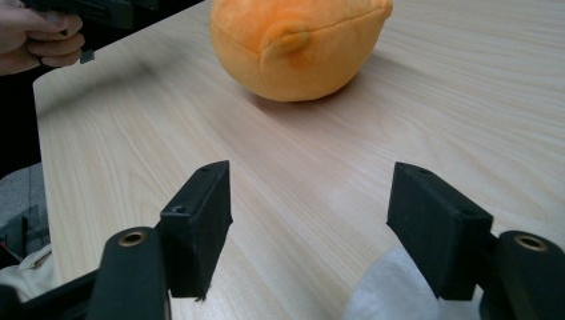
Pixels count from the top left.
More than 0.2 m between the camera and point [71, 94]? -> yes
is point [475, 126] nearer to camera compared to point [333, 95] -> yes
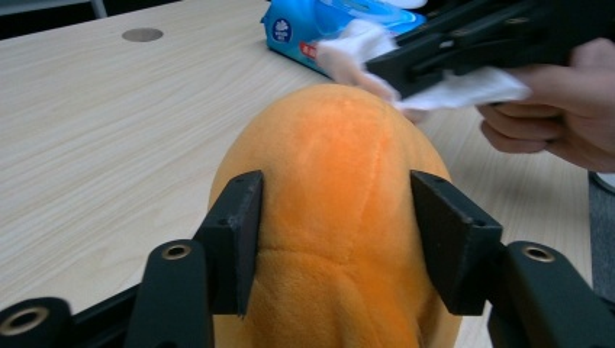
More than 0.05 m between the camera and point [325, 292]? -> yes
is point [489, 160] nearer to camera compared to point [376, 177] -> no
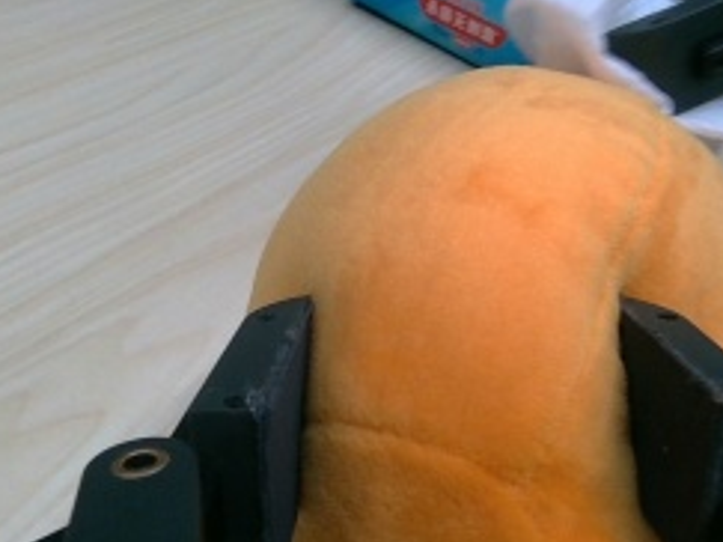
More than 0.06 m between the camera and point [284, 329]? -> yes
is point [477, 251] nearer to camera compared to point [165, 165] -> yes
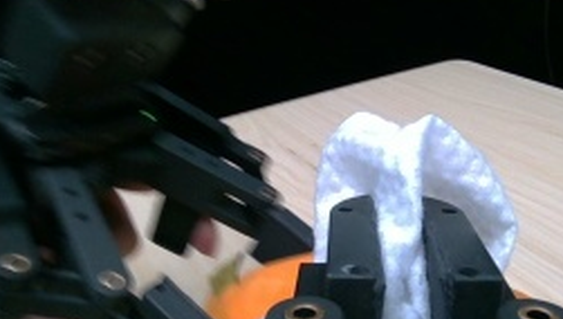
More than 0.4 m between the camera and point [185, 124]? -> no
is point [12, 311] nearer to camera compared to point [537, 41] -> yes
